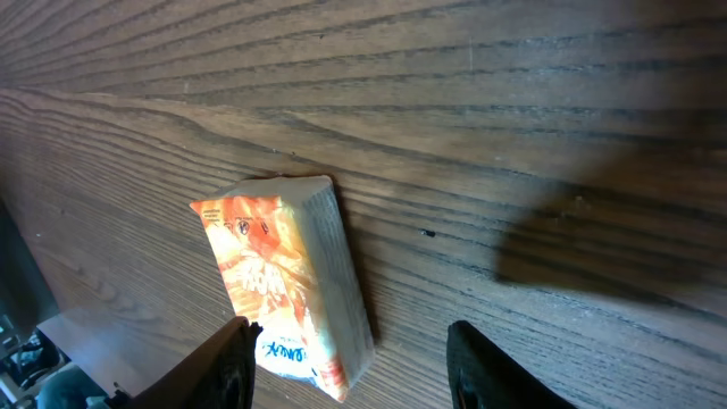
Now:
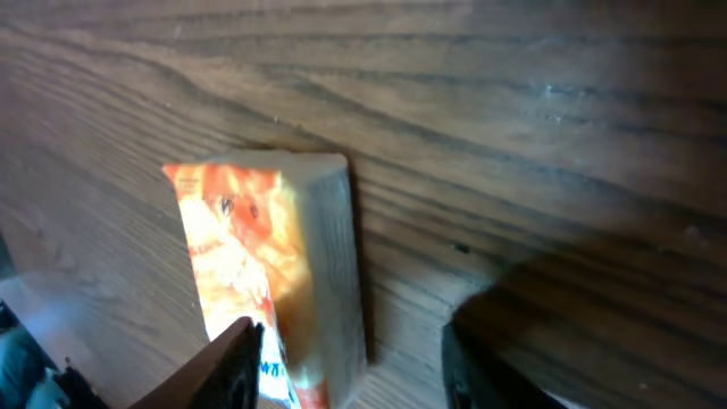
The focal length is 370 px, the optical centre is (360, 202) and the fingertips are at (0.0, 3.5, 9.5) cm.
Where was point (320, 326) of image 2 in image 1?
[328, 312]
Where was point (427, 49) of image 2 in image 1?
[378, 87]
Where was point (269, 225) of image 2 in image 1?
[278, 237]
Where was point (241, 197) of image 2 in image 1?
[253, 219]
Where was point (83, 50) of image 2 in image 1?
[107, 108]
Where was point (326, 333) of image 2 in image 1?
[333, 317]
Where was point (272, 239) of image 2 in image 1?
[281, 247]
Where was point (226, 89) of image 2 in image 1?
[231, 129]
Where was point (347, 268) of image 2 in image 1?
[343, 262]
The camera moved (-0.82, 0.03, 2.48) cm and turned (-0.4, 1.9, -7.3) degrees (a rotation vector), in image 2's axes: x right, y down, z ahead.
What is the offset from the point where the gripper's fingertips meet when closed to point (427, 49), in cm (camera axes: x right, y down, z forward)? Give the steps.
Match in image 1: (378, 87)
Lens distortion: small
Corrected for the turn = (378, 87) rotated by (0.4, -1.9, 7.3) degrees = (380, 87)
Parallax in x = 380 - 427 = -47 px
Pixels from centre = 380 - 360 = 20 px
Depth = (focal length * move right - pixels from centre * move ahead) / parallax = (370 * (-0.82) - 20 * 2.48) / (-47) = (-303.4 - 49.6) / (-47) = -353 / (-47) = 7.5 cm
Right of the camera = (x - centre x) * depth / focal length = (427 - 360) * 7.5 / 370 = 1.4 cm
Down from the camera = (y - centre y) * depth / focal length = (49 - 202) * 7.5 / 370 = -3.1 cm
From the fingertips = (right, down, depth) - fingertips = (1.4, -3.1, 7.5) - (0.0, 3.5, 9.5) = (1.4, -6.6, -2.0) cm
Would the fingertips close on that exact spot? no
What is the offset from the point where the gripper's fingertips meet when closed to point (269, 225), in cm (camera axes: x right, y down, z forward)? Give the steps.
Match in image 1: (278, 237)
Lens distortion: small
Corrected for the turn = (278, 237) rotated by (0.4, -1.9, 7.3) degrees = (261, 223)
Parallax in x = 261 - 269 = -8 px, too small to triangulate
Depth ~ 8.7 cm
Right of the camera = (x - centre x) * depth / focal length = (269 - 360) * 8.7 / 370 = -2.1 cm
Down from the camera = (y - centre y) * depth / focal length = (225 - 202) * 8.7 / 370 = 0.5 cm
From the fingertips = (right, down, depth) - fingertips = (-2.1, 0.5, 8.7) - (0.0, 3.5, 9.5) = (-2.1, -3.0, -0.8) cm
Would the fingertips close on that exact spot? no
